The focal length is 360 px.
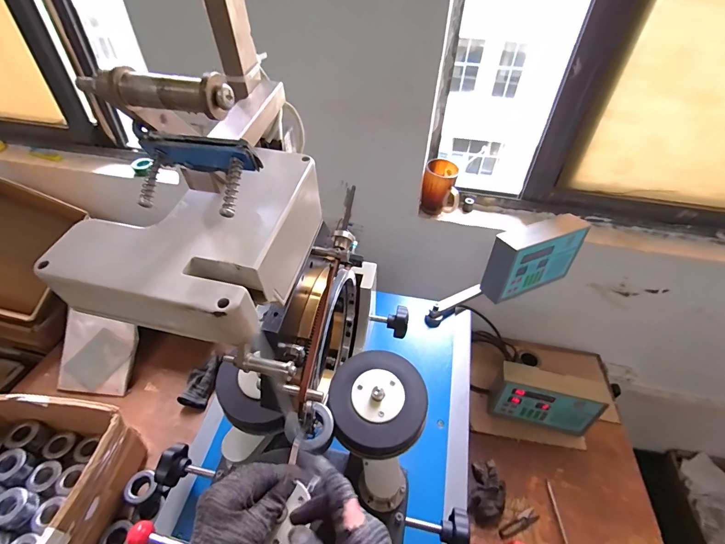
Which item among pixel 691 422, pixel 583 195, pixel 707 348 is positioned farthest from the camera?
pixel 691 422

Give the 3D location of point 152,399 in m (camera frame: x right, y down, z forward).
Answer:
(-0.545, 0.331, 0.940)

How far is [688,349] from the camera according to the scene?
1.077 meters

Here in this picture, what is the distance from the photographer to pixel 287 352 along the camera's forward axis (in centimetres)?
41.5

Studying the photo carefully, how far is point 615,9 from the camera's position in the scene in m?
0.629

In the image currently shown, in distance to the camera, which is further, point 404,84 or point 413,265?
point 413,265

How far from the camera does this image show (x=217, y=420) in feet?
2.205

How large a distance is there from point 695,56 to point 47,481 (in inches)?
60.75

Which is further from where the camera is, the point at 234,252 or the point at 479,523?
the point at 479,523

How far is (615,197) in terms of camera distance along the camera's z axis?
0.865 meters

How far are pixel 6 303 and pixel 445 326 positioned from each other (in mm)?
1274

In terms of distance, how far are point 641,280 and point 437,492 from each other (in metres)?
0.723

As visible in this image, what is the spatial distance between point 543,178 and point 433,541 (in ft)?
2.555

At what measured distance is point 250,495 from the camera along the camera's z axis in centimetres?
35.4

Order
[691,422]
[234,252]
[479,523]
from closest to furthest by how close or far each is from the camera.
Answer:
[234,252] < [479,523] < [691,422]

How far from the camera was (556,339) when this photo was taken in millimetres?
1081

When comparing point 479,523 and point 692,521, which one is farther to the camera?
point 692,521

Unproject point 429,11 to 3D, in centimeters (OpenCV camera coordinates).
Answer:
(12.2, -47.2, 65.4)

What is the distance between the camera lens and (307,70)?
0.807m

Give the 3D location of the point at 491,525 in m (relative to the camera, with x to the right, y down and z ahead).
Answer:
(0.268, 0.528, 0.753)

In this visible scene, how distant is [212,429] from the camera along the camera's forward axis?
26.17 inches

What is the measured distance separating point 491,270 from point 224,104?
0.740m

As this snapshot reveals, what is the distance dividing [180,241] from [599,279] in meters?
1.035
